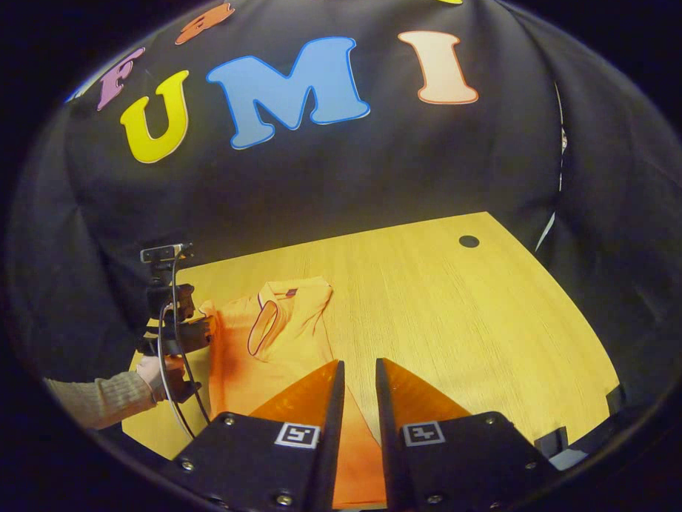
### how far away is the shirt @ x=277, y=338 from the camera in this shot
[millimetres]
The depth is 434 millimeters.

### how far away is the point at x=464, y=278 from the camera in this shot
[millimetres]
The depth is 467 millimeters.

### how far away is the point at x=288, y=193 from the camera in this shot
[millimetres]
The depth is 643 millimeters.

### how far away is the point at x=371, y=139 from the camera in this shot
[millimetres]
The depth is 544 millimeters.

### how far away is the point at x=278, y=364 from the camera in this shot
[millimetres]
The depth is 381 millimeters.

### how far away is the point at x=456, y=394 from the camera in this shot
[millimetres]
The depth is 266 millimeters.

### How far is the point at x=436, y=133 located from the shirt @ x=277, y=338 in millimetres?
It comes to 675 millimeters.

